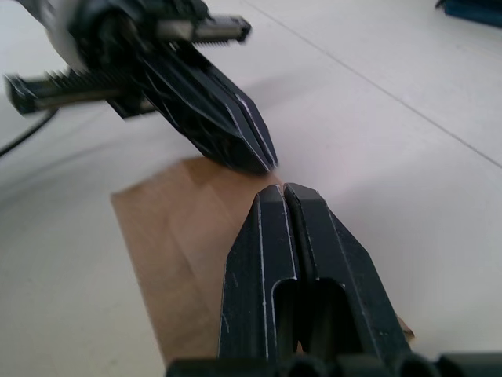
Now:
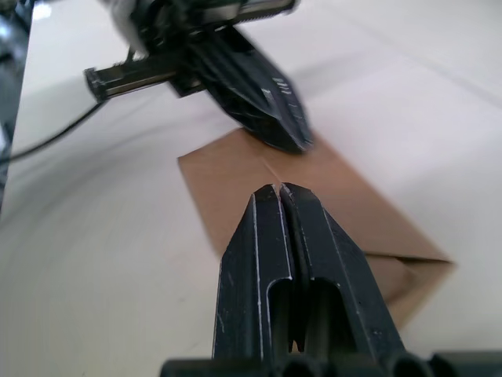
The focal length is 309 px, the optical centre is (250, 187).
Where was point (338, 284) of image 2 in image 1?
on the gripper
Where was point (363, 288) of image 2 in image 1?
on the gripper
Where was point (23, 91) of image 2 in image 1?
out of view
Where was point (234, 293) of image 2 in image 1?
on the gripper
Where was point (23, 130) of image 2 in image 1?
out of view
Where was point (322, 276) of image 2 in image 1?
on the gripper
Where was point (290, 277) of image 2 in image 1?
on the gripper
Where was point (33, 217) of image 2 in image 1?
out of view
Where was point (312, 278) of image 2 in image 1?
on the gripper
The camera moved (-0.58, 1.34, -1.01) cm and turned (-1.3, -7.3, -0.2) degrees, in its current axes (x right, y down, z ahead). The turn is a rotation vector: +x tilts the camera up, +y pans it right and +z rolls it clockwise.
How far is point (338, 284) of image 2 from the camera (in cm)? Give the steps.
Match in image 1: it moves with the camera, so can't triangulate
Estimated depth ≈ 5.8 cm
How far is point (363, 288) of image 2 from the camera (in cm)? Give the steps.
Match in image 1: it moves with the camera, so can't triangulate
Estimated depth ≈ 6.1 cm
